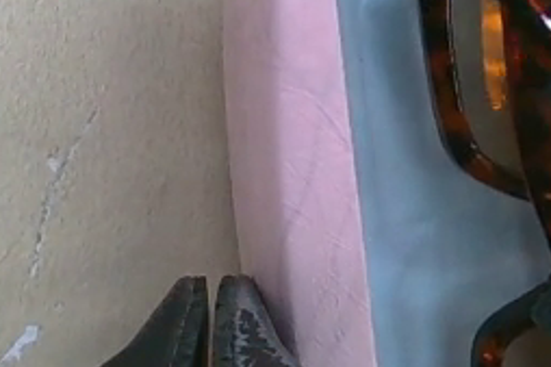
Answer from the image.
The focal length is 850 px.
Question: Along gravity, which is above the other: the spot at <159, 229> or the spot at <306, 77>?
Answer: The spot at <306, 77>.

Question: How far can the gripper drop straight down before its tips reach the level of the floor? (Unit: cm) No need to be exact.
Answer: Approx. 4cm.

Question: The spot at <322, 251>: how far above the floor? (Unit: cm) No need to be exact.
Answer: Approx. 6cm.

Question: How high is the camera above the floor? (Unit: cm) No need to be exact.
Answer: Approx. 18cm.

